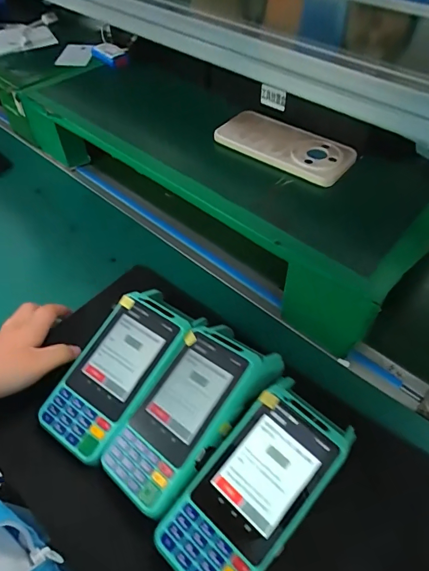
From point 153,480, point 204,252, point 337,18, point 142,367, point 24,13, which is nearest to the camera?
point 153,480

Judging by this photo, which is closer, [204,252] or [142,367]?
[142,367]

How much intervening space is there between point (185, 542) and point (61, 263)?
0.414 m

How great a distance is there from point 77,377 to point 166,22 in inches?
17.34

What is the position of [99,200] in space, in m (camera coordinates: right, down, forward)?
(-0.176, -0.130, 0.605)

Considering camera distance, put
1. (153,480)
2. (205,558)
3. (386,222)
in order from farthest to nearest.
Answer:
1. (386,222)
2. (153,480)
3. (205,558)

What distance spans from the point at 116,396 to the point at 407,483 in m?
0.266

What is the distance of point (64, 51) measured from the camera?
663 millimetres

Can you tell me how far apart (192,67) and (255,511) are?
19.57 inches

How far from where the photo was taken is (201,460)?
312mm

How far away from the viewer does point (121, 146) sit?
521mm

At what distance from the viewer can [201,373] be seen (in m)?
0.346

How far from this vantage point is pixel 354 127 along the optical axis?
443mm

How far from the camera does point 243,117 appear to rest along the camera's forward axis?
0.520 metres

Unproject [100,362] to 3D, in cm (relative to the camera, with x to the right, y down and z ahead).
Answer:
(-10.8, 7.3, 37.2)

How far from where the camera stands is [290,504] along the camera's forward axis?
286mm

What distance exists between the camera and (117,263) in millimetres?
556

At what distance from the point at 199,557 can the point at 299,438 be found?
110 mm

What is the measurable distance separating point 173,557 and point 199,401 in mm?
110

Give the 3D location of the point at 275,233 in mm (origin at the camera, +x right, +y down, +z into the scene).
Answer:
(60, -52, 391)

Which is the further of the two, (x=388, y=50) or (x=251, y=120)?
(x=388, y=50)

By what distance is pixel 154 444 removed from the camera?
12.78 inches

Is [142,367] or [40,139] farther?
[40,139]
